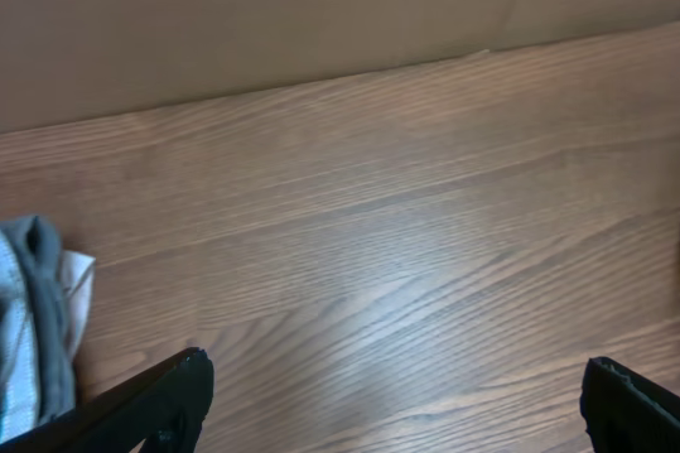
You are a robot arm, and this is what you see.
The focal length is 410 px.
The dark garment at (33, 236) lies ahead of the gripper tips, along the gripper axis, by 0.21 m.
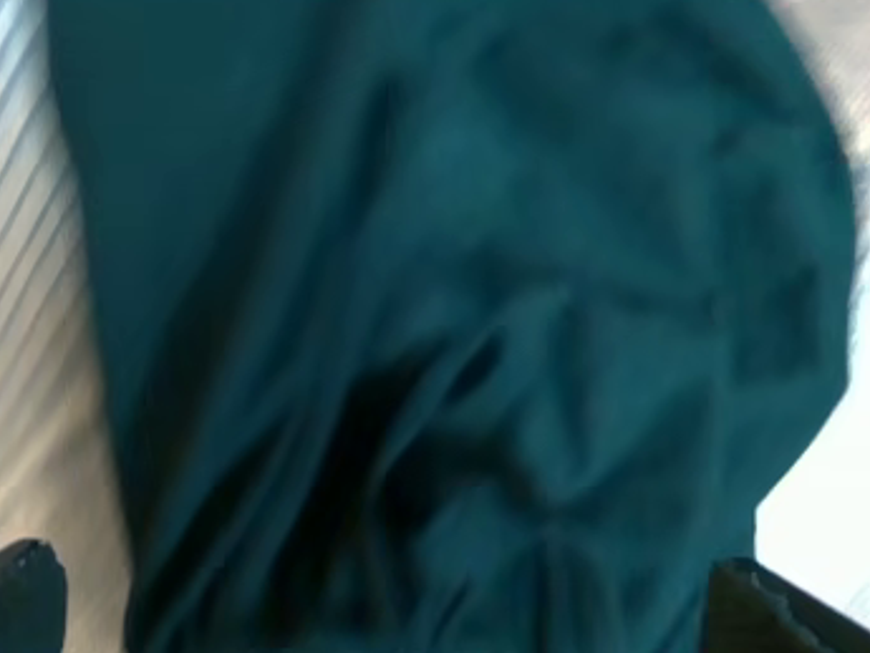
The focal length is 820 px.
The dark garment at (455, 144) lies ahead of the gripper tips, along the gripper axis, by 0.18 m.
